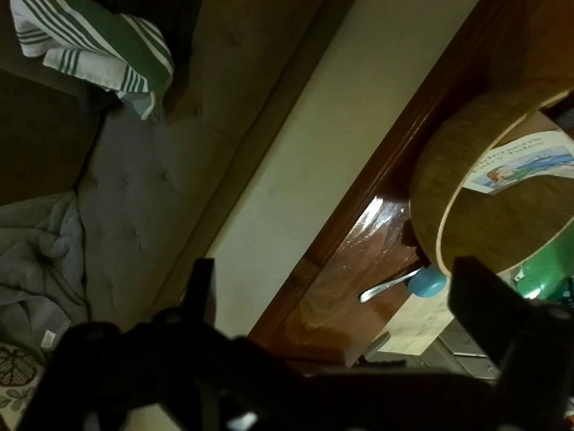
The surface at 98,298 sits 104 cm from the camera.
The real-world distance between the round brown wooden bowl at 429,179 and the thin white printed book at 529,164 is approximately 15 cm.
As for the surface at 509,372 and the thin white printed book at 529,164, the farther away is the thin white printed book at 529,164.
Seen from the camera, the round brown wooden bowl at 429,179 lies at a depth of 53 cm.
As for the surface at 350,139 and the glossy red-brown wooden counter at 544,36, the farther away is the surface at 350,139.
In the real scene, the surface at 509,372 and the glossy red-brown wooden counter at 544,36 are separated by 65 cm, point to point.
